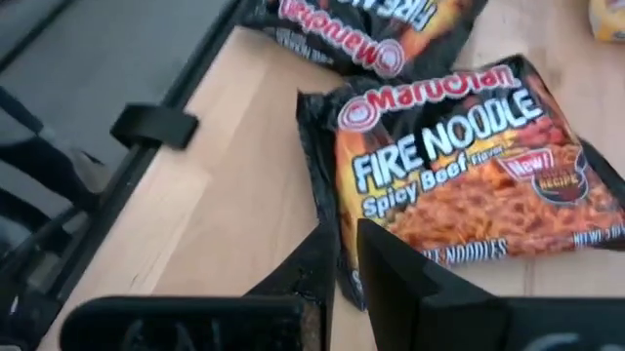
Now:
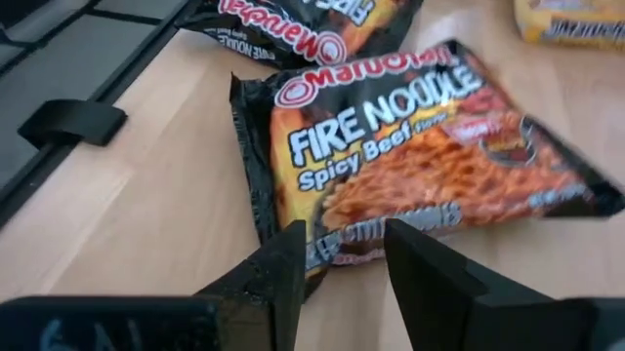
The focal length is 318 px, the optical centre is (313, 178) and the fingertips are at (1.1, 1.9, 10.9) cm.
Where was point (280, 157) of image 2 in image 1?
[345, 181]
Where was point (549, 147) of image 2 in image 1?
[600, 186]
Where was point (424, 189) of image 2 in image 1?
[475, 224]
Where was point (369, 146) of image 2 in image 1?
[427, 176]
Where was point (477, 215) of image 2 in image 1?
[522, 251]
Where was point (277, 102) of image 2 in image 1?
[341, 124]
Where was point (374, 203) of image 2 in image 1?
[429, 234]
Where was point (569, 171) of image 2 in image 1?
[616, 211]
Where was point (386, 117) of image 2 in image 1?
[444, 147]
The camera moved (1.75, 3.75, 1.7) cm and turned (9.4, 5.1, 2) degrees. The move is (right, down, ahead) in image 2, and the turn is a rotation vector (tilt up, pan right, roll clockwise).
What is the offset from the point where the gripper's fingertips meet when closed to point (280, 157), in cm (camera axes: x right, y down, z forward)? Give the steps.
In image 1: (345, 181)
Lens distortion: small
Corrected for the turn = (345, 181) rotated by (-9.4, -5.1, -2) degrees = (318, 233)
Disparity in y = 233 - 157 = 76 px
Pixels from centre = 233 - 178 = 55 px
Depth = (focal length * move down - pixels from centre * move ahead) / disparity = (318 * 3.75 - 55 * 1.7) / 76 = (1192.5 - 93.5) / 76 = 1099 / 76 = 14.5 cm
Right of the camera = (x - centre x) * depth / focal length = (280 - 313) * 14.5 / 318 = -1.5 cm
Down from the camera = (y - centre y) * depth / focal length = (157 - 178) * 14.5 / 318 = -1.0 cm
Offset = (right, down, depth) - fingertips = (-1.5, -1.0, 14.5) - (1.1, 1.9, 10.9) = (-2.6, -2.9, 3.6) cm
If I closed now, would that point be between the fingertips? no
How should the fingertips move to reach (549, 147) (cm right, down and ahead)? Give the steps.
In image 1: (600, 186)
Lens distortion: small
Corrected for the turn = (600, 186) rotated by (-9.4, -5.1, -2) degrees = (557, 227)
Disparity in y = 227 - 147 = 80 px
Pixels from centre = 227 - 178 = 49 px
Depth = (focal length * move down - pixels from centre * move ahead) / disparity = (318 * 3.75 - 49 * 1.7) / 80 = (1192.5 - 83.3) / 80 = 1109.2 / 80 = 13.9 cm
Right of the camera: about 10.5 cm
Down from the camera: about -1.4 cm
Offset = (right, down, depth) - fingertips = (10.5, -1.4, 13.9) - (1.1, 1.9, 10.9) = (9.4, -3.3, 3.0) cm
If I closed now, would that point be between the fingertips? no
